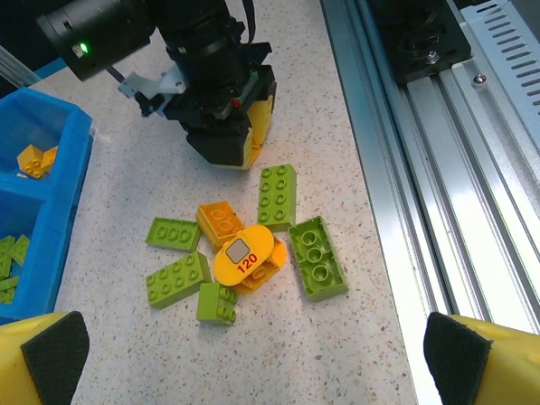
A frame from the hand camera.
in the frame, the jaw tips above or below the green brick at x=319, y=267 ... Below.
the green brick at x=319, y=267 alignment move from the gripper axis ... Right 51 mm and down 101 mm.
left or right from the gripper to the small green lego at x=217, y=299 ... Left.
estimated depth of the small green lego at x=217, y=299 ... 298 mm.
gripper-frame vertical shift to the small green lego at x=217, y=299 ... Down 135 mm.
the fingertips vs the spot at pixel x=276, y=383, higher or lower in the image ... Higher.
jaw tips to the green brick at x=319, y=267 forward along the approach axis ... 163 mm.
